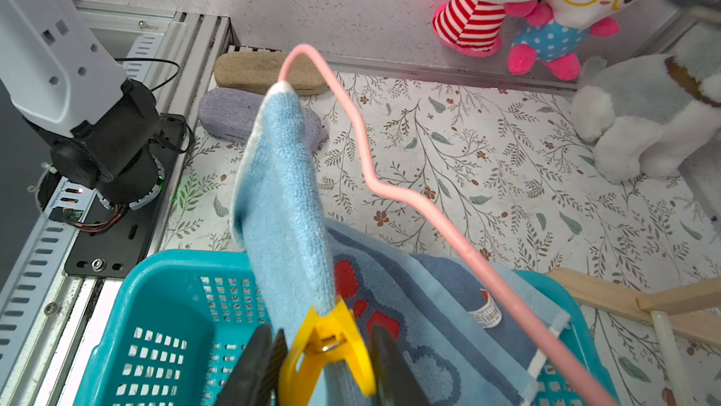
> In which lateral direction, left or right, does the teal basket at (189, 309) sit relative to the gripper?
Left.
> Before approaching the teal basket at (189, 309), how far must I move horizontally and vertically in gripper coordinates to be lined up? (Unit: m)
0.116 m left; 0.150 m down.
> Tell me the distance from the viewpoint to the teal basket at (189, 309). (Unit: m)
Around 0.285 m.
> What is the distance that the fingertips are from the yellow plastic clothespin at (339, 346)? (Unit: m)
Around 0.009 m.
